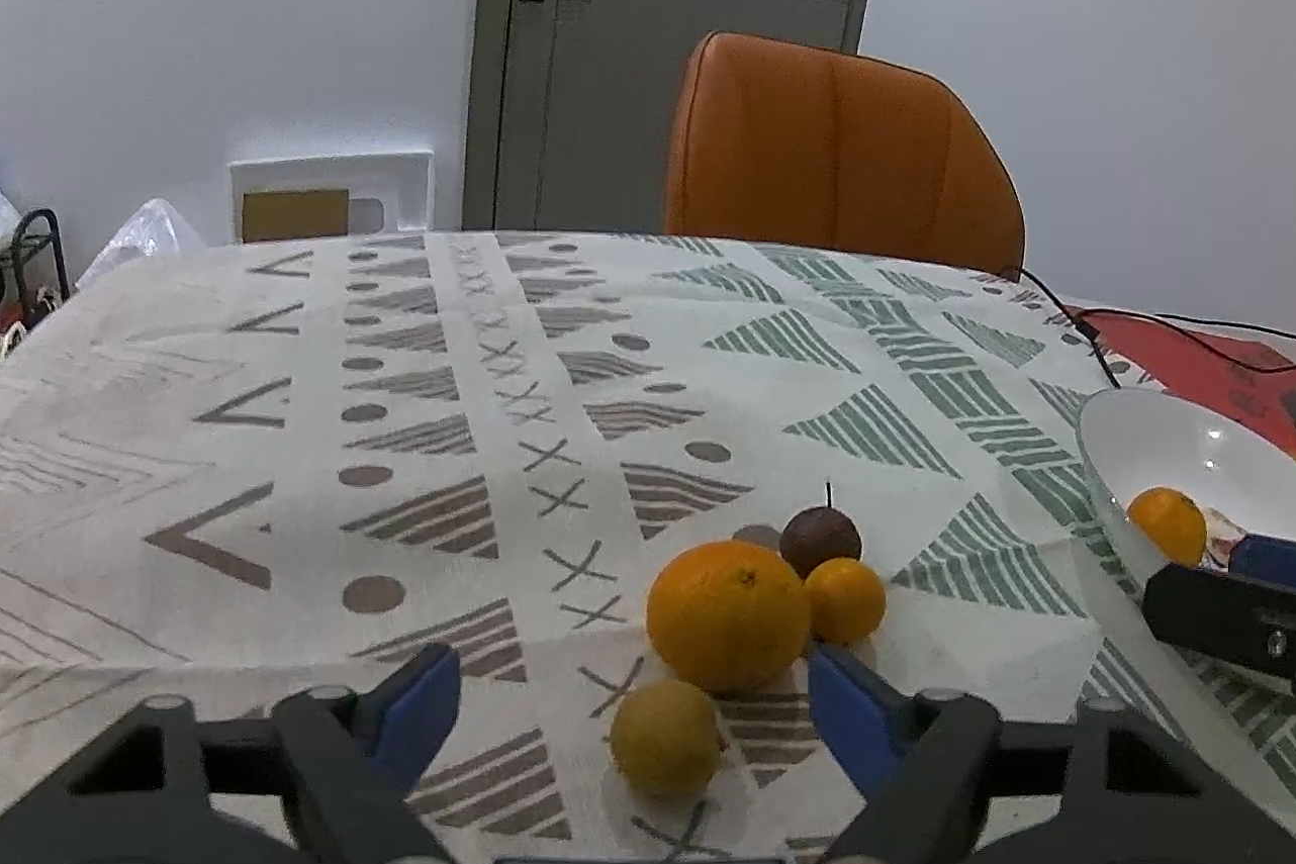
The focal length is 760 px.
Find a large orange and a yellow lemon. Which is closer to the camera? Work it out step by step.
Large orange: at (728, 629), depth ~ 18.1 cm
Yellow lemon: at (667, 740), depth ~ 16.1 cm
Comparison: 16.1 < 18.1
Closer to the camera: yellow lemon
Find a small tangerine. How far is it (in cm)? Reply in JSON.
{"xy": [846, 600], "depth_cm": 20.7}
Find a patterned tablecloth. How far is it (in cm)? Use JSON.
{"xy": [263, 452], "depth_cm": 25.0}
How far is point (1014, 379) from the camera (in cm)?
39.2
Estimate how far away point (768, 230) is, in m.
0.731
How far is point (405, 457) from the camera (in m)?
0.254
